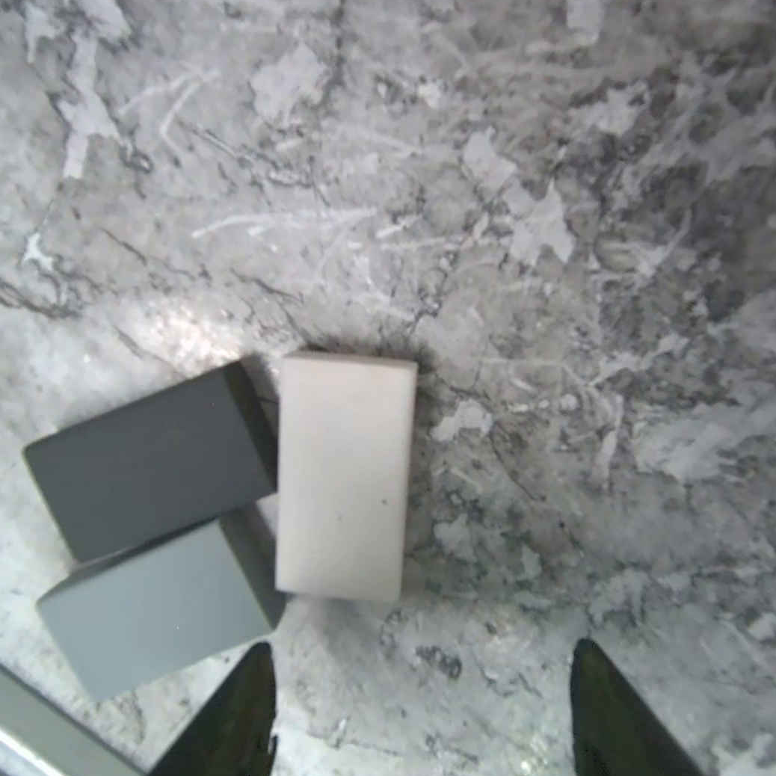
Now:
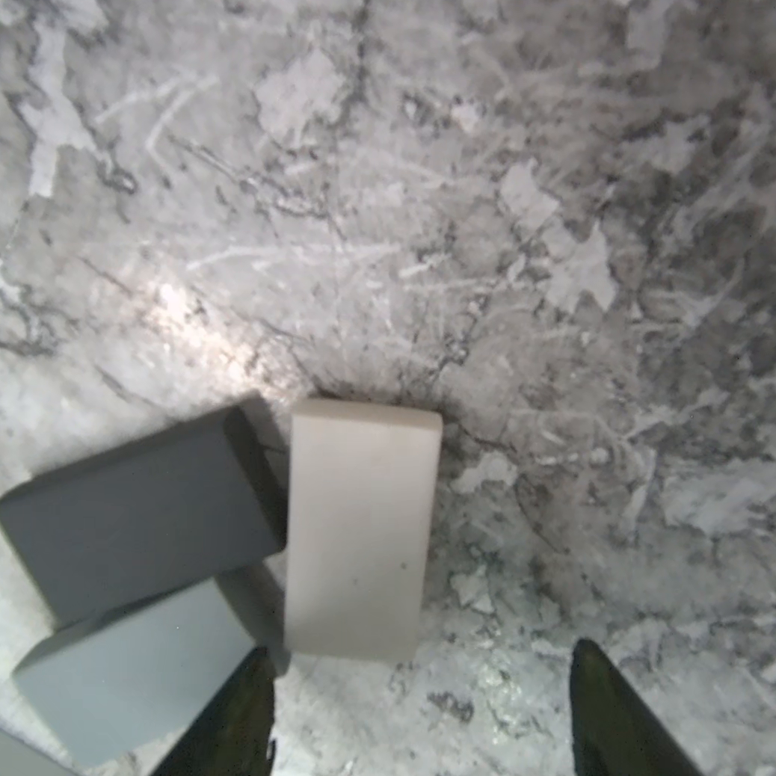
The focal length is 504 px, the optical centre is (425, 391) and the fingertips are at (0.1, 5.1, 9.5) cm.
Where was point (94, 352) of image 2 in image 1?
[113, 313]
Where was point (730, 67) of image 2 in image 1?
[661, 39]
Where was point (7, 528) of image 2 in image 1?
[34, 473]
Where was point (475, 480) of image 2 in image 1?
[453, 428]
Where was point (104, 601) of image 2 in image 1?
[116, 544]
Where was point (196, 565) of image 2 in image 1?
[199, 507]
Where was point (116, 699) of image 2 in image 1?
[126, 638]
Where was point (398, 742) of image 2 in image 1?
[389, 699]
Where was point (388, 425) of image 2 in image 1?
[365, 369]
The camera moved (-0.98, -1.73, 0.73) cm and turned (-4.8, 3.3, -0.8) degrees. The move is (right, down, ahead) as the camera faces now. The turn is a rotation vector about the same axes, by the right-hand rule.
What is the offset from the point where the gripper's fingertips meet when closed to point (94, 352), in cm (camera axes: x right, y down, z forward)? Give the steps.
In image 1: (113, 313)
Lens distortion: small
With the camera's turn undone = (113, 313) rotated by (4.8, -3.3, 0.8) degrees = (67, 260)
Shift in y = 260 - 352 = -92 px
Pixels from centre = 260 - 391 = -131 px
Depth = (focal length · move down - pixels from centre · move ahead) / shift = (504 · (-1.73) - (-131) · 0.73) / (-92) = (-871.92 - (-95.63)) / (-92) = -776.29 / (-92) = 8.4 cm
Right of the camera = (x - centre x) · depth / focal length = (94 - 425) · 8.4 / 504 = -5.5 cm
Down from the camera = (y - centre y) · depth / focal length = (352 - 391) · 8.4 / 504 = -0.7 cm
From the fingertips = (right, down, depth) - fingertips = (-5.5, -0.7, 8.4) - (0.1, 5.1, 9.5) = (-5.6, -5.8, -1.1) cm
Would the fingertips close on that exact spot? no
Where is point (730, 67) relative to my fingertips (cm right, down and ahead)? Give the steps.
In image 1: (661, 39)
Lens distortion: small
With the camera's turn undone = (661, 39) rotated by (4.8, -3.3, 0.8) degrees = (646, -14)
Shift in x = 646 - 730 = -84 px
Pixels from centre = 646 - 425 = 221 px
Depth = (focal length · move right - pixels from centre · move ahead) / shift = (504 · (-0.98) - 221 · 0.73) / (-84) = (-493.92 - 161.33) / (-84) = -655.25 / (-84) = 7.8 cm
Right of the camera ≈ 4.7 cm
Down from the camera ≈ -4.7 cm
From the fingertips = (right, down, depth) - fingertips = (4.7, -4.7, 7.8) - (0.1, 5.1, 9.5) = (4.6, -9.8, -1.7) cm
Would the fingertips close on that exact spot? no
